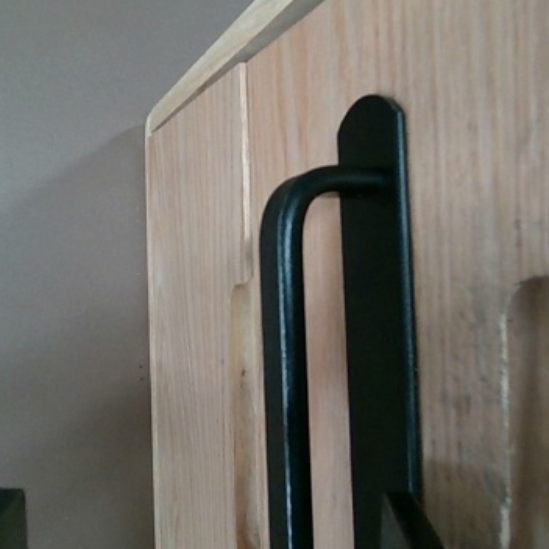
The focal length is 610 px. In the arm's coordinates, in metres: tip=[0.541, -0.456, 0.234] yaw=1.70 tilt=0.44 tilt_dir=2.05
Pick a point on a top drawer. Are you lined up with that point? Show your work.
Top drawer: pixel (474, 158)
Spot straight below the gripper: (73, 357)
Error right in the image ≈ 0.042 m
Error up in the image ≈ 0.077 m
Image right, in the arm's axes = (cos(yaw), sin(yaw)) = (cos(1.70), sin(1.70)) = (-0.129, 0.992)
Image up, in the arm's axes = (-sin(yaw), cos(yaw)) = (-0.992, -0.129)
Move = error right · image right + error up · image up = 0.042 · (-0.129, 0.992) + 0.077 · (-0.992, -0.129) = (-0.082, 0.032) m
Goal = tip + move = (0.541, -0.456) + (-0.082, 0.032) = (0.459, -0.424) m
Distance to move = √((-0.082)² + 0.032²) = 0.088 m
Lined up (within 0.02 m)? 0.088 ≥ 0.02, so no
